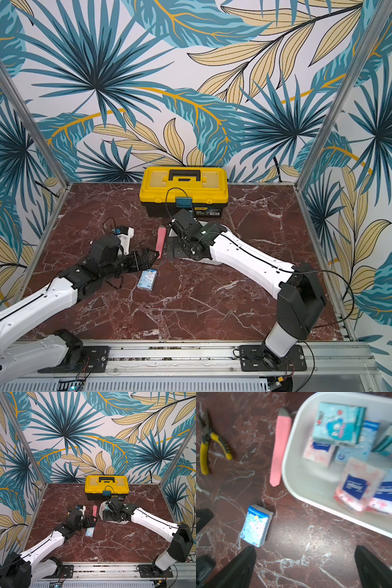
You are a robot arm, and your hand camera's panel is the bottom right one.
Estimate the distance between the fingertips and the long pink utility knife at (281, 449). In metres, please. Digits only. 0.200
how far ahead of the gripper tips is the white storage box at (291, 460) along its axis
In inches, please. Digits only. 5.5
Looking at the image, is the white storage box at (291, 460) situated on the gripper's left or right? left
